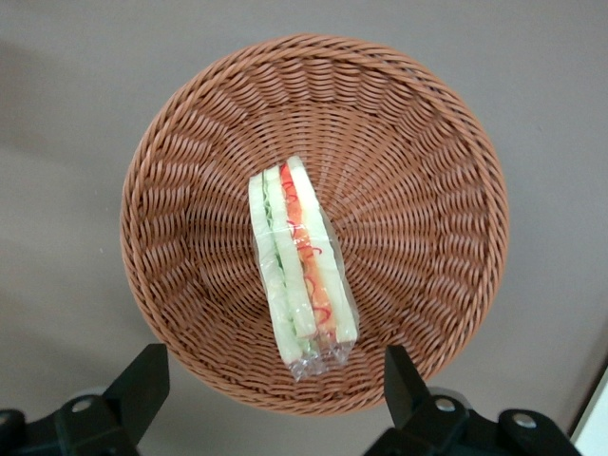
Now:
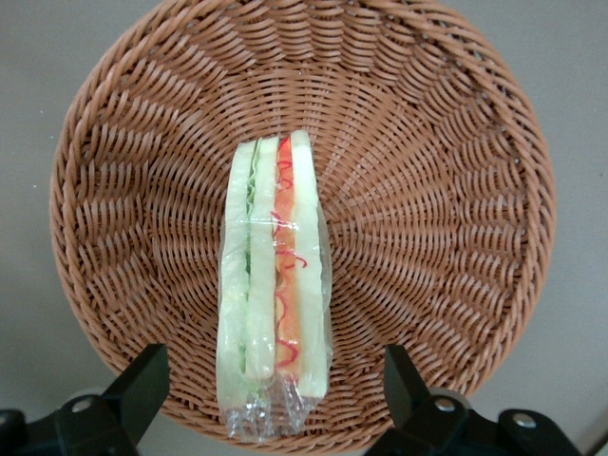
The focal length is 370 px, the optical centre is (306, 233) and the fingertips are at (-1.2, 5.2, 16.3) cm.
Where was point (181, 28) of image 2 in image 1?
[191, 107]
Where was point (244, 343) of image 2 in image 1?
[291, 315]
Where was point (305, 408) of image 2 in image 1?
[344, 350]
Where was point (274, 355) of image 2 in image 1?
[314, 317]
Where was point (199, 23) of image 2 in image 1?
[202, 100]
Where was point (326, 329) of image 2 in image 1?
[347, 292]
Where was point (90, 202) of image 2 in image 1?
[150, 249]
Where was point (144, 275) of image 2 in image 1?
[200, 298]
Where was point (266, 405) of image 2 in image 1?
[317, 352]
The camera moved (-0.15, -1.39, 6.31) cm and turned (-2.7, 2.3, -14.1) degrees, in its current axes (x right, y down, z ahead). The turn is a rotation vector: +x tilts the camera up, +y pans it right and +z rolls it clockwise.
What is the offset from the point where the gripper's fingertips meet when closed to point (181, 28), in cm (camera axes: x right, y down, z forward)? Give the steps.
Same point in image 1: (191, 107)
Lens distortion: small
Corrected for the turn = (191, 107) rotated by (2.7, -2.3, 14.1) degrees = (210, 59)
Parallax in y = 59 - 28 = 31 px
Pixels from centre = 59 - 233 = -174 px
Depth = (focal length * move down - pixels from centre * move ahead) / parallax = (370 * (-1.39) - (-174) * 6.31) / 31 = (-514.3 - (-1097.94)) / 31 = 583.64 / 31 = 18.8 cm
Right of the camera = (x - centre x) * depth / focal length = (181 - 306) * 18.8 / 370 = -6.4 cm
Down from the camera = (y - centre y) * depth / focal length = (28 - 233) * 18.8 / 370 = -10.4 cm
Offset = (right, down, depth) - fingertips = (-6.4, -10.4, 18.8) - (-1.2, 5.2, 16.3) = (-5.2, -15.6, 2.5) cm
Would closing now pinch that exact spot? no
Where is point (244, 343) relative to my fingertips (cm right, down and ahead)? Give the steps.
Same point in image 1: (291, 315)
Lens distortion: small
Corrected for the turn = (291, 315) rotated by (2.7, -2.3, 14.1) degrees = (259, 289)
Parallax in y = 289 - 343 = -54 px
Pixels from centre = 289 - 233 = 56 px
Depth = (focal length * move down - pixels from centre * move ahead) / parallax = (370 * (-1.39) - 56 * 6.31) / (-54) = (-514.3 - 353.36) / (-54) = -867.66 / (-54) = 16.1 cm
Right of the camera = (x - centre x) * depth / focal length = (244 - 306) * 16.1 / 370 = -2.7 cm
Down from the camera = (y - centre y) * depth / focal length = (343 - 233) * 16.1 / 370 = 4.8 cm
Offset = (right, down, depth) - fingertips = (-2.7, 4.8, 16.1) - (-1.2, 5.2, 16.3) = (-1.5, -0.4, -0.2) cm
Would closing now pinch that exact spot? yes
